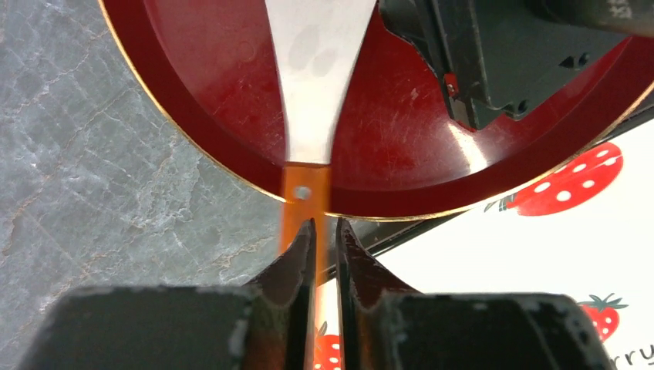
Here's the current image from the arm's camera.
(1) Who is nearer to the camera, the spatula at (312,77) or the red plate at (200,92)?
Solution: The spatula
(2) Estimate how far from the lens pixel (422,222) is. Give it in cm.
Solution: About 20.4cm
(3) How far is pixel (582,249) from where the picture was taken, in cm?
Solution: About 21.0cm
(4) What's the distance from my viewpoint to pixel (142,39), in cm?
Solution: About 18.6cm
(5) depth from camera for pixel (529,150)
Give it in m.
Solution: About 0.191m
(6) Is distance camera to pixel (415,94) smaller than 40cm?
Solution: Yes
